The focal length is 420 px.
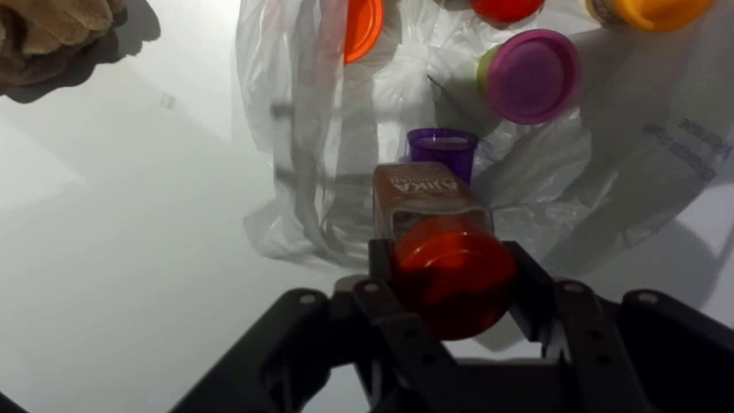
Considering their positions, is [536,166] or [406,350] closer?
[406,350]

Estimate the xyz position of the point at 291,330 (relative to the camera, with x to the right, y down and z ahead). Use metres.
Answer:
(-0.019, 0.030, 0.103)

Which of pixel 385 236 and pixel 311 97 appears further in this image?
pixel 311 97

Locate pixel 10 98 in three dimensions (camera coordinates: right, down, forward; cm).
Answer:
(-25.0, -7.7, 29.3)

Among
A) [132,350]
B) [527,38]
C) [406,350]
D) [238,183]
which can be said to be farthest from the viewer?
[132,350]

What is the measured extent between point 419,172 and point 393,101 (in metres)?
0.095

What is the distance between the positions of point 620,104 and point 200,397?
11.84 inches

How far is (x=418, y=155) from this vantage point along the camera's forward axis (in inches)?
10.56

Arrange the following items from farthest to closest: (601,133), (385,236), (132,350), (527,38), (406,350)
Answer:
(132,350)
(601,133)
(527,38)
(385,236)
(406,350)

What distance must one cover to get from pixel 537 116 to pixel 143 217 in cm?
29.0

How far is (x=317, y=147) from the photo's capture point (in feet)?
0.696

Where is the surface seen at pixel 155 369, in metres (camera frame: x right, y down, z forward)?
(-0.195, 0.146, 0.384)

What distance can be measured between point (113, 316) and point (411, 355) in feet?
1.188

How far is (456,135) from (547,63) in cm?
7.1

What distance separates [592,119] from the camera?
285 millimetres

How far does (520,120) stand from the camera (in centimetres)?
24.1

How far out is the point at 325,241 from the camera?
0.212 meters

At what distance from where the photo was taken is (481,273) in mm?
143

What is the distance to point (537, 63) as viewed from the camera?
0.774 feet

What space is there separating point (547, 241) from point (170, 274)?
288mm

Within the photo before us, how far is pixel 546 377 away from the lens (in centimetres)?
9.2

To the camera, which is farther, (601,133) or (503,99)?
(601,133)

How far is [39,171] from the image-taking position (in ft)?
1.034
